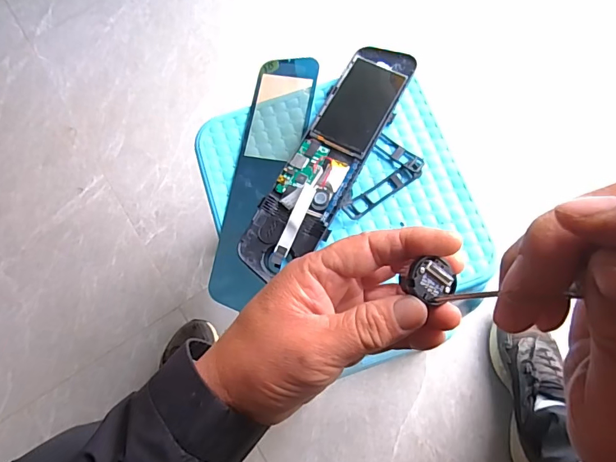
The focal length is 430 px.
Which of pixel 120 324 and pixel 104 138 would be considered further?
pixel 104 138

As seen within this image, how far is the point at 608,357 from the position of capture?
135 millimetres

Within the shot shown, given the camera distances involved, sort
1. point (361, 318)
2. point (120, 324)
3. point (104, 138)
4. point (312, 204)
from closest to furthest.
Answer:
point (361, 318) < point (312, 204) < point (120, 324) < point (104, 138)

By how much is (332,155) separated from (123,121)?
738 mm

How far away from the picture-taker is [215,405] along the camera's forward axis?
23.7 centimetres

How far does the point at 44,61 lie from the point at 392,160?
1009mm

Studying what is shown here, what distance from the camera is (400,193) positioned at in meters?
0.450

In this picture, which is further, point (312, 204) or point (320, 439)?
point (320, 439)

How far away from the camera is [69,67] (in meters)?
1.051

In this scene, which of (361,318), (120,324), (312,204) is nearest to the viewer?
(361,318)

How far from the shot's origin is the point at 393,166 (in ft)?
1.494

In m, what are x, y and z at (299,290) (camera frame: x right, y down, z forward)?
(-0.005, 0.033, 0.241)

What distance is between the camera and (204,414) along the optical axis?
0.774ft

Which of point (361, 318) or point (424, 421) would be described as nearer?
point (361, 318)

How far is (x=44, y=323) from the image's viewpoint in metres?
0.897

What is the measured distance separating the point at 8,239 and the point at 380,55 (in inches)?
35.55

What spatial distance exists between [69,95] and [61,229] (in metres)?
0.332

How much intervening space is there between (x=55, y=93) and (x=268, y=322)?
1.059 m

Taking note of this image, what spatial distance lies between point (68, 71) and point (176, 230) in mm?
497

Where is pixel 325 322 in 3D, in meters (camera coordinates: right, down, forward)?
(0.009, 0.050, 0.234)

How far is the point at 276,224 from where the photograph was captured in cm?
43.3

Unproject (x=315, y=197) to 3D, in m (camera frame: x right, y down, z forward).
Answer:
(0.008, -0.034, 0.436)

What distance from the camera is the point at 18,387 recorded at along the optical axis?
0.873m
